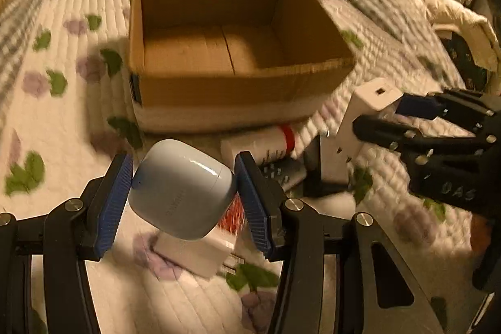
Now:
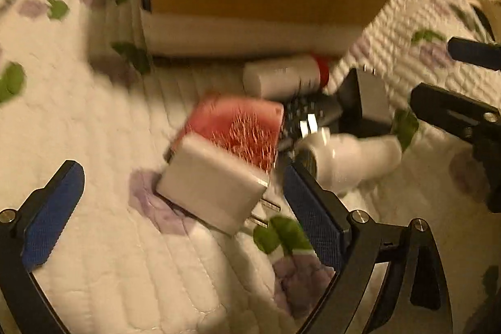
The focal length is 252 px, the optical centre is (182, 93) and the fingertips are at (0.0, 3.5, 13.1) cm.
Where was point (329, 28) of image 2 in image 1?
[296, 101]
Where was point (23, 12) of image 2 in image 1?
[28, 89]
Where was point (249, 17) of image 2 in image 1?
[223, 106]
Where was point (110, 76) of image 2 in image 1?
[110, 155]
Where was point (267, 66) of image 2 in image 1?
[239, 140]
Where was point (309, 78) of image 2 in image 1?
[276, 149]
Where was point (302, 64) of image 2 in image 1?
[270, 135]
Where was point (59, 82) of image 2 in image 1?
[69, 166]
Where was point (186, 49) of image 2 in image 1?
[172, 128]
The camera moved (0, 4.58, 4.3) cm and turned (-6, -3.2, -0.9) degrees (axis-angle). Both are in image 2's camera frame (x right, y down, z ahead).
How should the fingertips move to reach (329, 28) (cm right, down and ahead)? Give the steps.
Match in image 1: (296, 101)
Lens distortion: too large to triangulate
Depth by eye ~ 18.8 cm
Right of the camera ~ 12.9 cm
Down from the camera ~ -5.8 cm
Offset = (right, down, depth) - fingertips = (12.9, -5.8, 18.8) - (0.0, 3.5, 13.1) = (12.9, -9.3, 5.7) cm
Between the fingers? no
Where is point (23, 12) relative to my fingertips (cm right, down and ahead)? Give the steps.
Match in image 1: (28, 89)
Lens distortion: too large to triangulate
Depth by eye ~ 19.5 cm
Right of the camera ~ -15.1 cm
Down from the camera ~ -7.7 cm
Offset = (right, down, depth) - fingertips = (-15.1, -7.7, 19.5) - (0.0, 3.5, 13.1) = (-15.1, -11.2, 6.4) cm
Between the fingers? no
